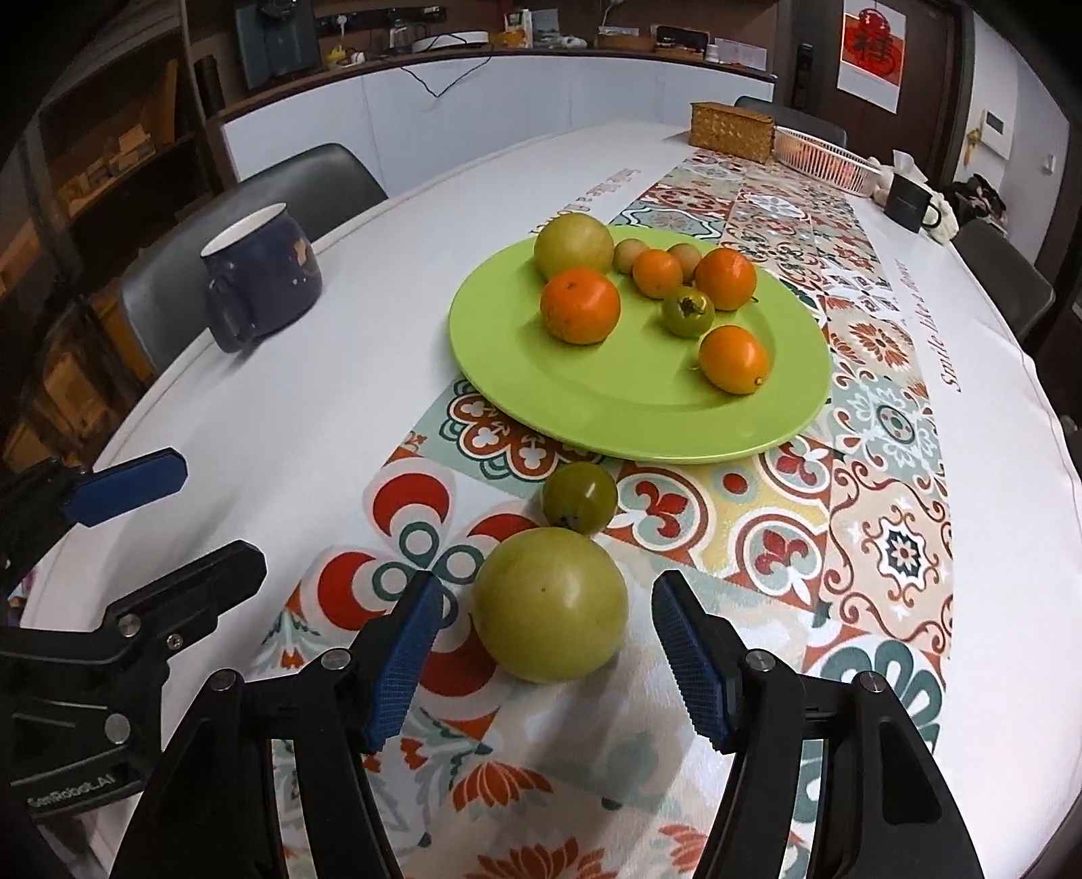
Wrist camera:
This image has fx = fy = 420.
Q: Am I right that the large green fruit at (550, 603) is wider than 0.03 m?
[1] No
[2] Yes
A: 2
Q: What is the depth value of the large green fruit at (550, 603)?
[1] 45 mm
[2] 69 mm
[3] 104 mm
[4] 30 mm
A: 3
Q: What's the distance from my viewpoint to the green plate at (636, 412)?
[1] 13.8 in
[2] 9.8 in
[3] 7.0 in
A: 3
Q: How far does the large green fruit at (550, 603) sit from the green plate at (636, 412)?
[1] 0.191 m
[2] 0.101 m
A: 2
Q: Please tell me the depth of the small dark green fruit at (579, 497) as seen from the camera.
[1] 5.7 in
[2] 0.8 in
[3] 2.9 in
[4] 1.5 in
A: 1
